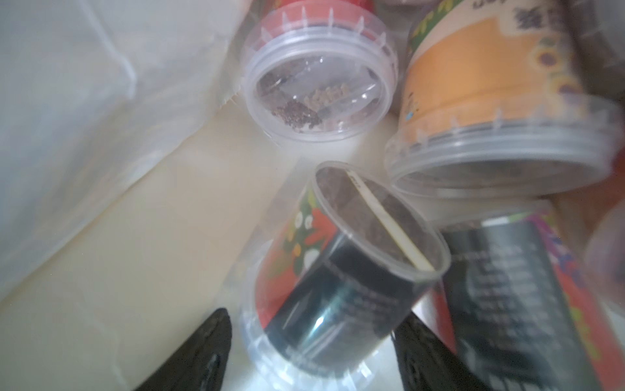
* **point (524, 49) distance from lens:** 6.6 cm
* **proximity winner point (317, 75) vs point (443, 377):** point (443, 377)
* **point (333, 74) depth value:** 9.0 cm
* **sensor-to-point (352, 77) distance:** 9.0 cm
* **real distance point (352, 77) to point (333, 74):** 0.8 cm
